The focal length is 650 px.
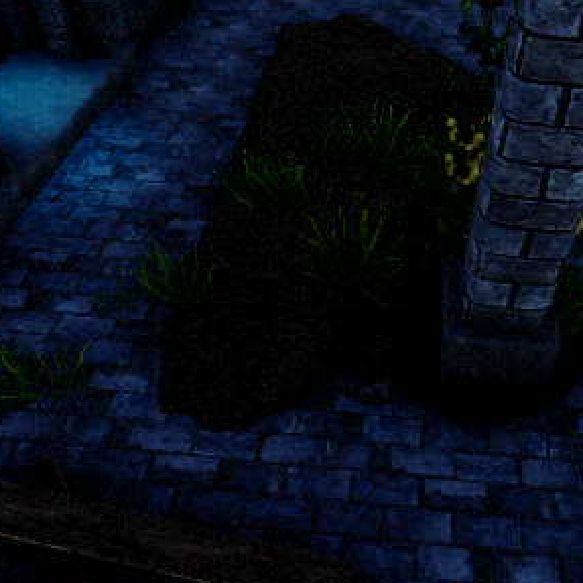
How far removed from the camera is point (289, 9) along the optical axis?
813cm

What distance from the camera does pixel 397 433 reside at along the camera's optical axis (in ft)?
12.6

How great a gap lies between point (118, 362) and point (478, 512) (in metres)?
2.38

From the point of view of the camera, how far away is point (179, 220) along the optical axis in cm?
531

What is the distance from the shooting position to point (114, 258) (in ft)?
16.5

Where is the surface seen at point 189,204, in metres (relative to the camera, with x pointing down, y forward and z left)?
(-0.72, 5.45, 0.76)

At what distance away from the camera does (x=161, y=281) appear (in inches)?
174

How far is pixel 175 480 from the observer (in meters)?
3.76

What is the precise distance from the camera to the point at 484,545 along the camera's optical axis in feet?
10.9

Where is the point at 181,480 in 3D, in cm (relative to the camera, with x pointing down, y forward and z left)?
(102, 375, 55)

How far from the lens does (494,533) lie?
11.1 feet

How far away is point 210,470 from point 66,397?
1.04 metres

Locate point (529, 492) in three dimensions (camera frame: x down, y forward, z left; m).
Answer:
(1.13, 3.51, -1.35)

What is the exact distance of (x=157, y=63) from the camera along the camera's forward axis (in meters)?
7.14
